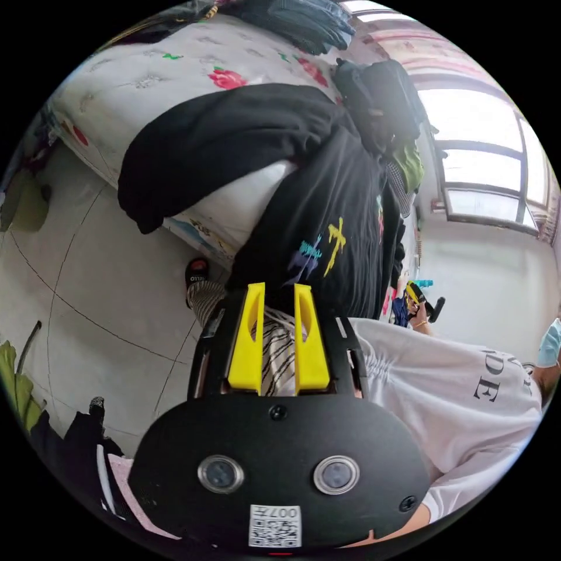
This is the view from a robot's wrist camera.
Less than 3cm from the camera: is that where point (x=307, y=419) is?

No.

